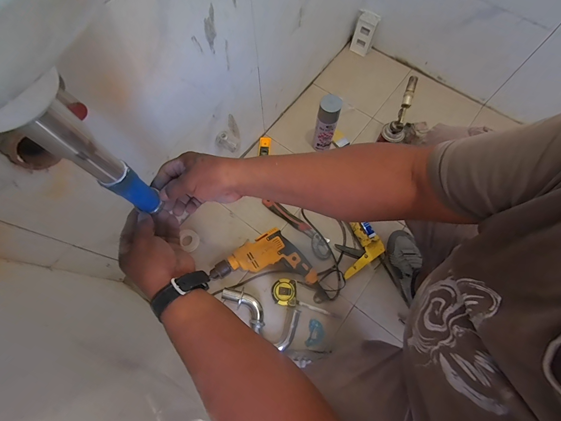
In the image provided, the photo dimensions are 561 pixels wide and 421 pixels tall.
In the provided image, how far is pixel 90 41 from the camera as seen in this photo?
14.79 inches

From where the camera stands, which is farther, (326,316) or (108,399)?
(326,316)

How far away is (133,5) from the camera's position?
1.315ft

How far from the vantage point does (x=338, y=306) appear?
30.69 inches

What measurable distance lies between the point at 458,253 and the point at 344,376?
0.22 metres

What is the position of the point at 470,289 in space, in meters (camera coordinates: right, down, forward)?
(0.185, 0.077, 0.267)

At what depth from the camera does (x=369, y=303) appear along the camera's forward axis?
0.79m

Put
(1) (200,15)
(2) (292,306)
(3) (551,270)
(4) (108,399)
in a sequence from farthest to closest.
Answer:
(2) (292,306)
(1) (200,15)
(4) (108,399)
(3) (551,270)

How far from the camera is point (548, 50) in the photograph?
872mm

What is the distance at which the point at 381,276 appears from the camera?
31.68 inches

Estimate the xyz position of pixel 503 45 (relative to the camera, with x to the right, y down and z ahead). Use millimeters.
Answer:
(731, -539, 903)

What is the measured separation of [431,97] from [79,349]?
1305 mm

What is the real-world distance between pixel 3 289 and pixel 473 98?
1.44m

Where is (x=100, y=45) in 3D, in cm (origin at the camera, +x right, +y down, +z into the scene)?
(-24.9, -22.8, 38.8)

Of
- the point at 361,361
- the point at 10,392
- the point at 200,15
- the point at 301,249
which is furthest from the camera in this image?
the point at 301,249

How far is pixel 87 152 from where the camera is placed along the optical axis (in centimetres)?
27.6

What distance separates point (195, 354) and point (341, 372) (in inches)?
8.37

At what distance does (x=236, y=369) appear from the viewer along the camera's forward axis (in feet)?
0.90

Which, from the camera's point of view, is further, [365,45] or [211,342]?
[365,45]

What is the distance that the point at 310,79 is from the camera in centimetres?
103.4

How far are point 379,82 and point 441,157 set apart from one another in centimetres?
93.6

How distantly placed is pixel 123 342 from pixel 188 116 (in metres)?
0.46

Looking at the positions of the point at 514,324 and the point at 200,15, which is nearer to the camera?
the point at 514,324
